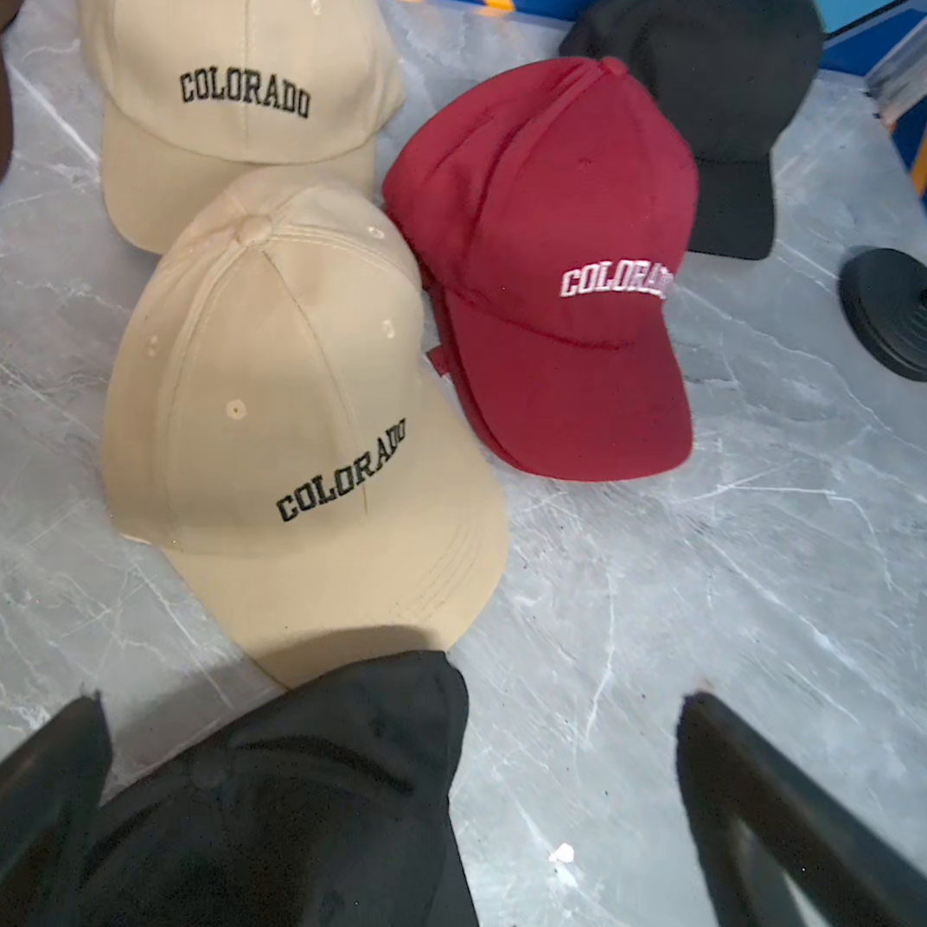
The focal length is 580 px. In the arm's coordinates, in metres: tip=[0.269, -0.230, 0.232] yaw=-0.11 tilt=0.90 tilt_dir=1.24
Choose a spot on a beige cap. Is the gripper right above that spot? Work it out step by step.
Beige cap: pixel (233, 31)
Spot straight below the gripper: (283, 683)
Gap right in the picture ~ -0.057 m
Gap up in the picture ~ 0.319 m
Picture right, in the arm's axes = (cos(yaw), sin(yaw)) = (cos(-0.11), sin(-0.11)) = (0.994, -0.110)
Picture up, in the arm's axes = (-sin(yaw), cos(yaw)) = (0.110, 0.994)
Move = gap right * picture right + gap up * picture up = -0.057 * (0.994, -0.110) + 0.319 * (0.110, 0.994) = (-0.022, 0.323) m
Target = tip + move = (0.269, -0.230) + (-0.022, 0.323) = (0.247, 0.093) m
Distance to move = sqrt((-0.022)**2 + 0.323**2) = 0.324 m
Lined up (within 0.02 m)? 0.324 >= 0.02, so no
